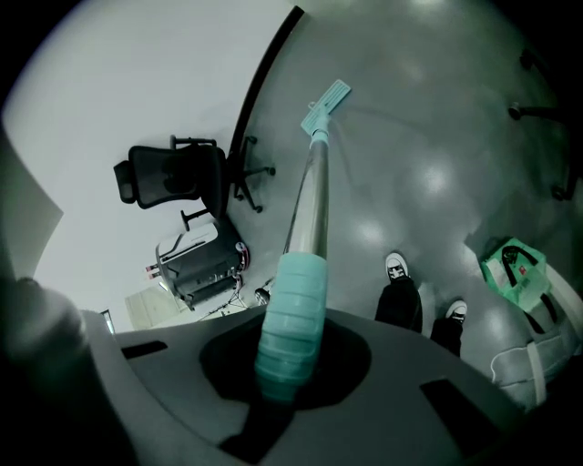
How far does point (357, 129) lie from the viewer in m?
0.55

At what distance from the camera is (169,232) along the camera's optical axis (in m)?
1.41

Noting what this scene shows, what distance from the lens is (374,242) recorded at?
0.67 metres

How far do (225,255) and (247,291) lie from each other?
107.8 cm

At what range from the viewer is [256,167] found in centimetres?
113.9

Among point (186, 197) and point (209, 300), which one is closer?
point (186, 197)

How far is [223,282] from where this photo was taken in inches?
87.38

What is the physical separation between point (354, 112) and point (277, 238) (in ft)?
3.51

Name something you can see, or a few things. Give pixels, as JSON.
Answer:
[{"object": "ribbed teal grip", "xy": [292, 319]}]

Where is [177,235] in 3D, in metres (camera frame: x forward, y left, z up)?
(1.501, 1.488, -0.006)

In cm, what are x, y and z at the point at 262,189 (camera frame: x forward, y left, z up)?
(117.7, 25.1, 40.1)

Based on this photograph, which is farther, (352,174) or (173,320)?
(173,320)

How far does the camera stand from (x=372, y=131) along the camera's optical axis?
508 mm

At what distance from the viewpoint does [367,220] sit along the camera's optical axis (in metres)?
0.67

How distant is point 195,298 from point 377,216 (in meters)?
2.60

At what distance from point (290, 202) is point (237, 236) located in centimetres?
106.9

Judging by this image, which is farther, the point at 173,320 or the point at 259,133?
the point at 173,320

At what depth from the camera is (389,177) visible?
20.91 inches
